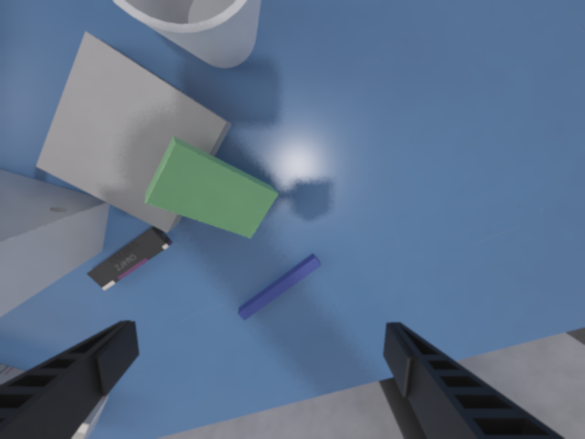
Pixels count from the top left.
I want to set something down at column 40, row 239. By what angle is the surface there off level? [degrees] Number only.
90
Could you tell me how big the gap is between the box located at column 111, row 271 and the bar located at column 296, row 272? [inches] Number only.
3.7
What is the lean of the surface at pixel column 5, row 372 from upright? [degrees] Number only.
0
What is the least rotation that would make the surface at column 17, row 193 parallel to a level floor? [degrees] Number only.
90
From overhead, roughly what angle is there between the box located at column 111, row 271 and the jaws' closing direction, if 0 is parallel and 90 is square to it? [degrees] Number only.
34
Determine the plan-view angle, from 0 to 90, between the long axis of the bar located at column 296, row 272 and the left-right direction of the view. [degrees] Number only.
38
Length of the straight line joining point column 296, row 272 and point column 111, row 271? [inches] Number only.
6.6
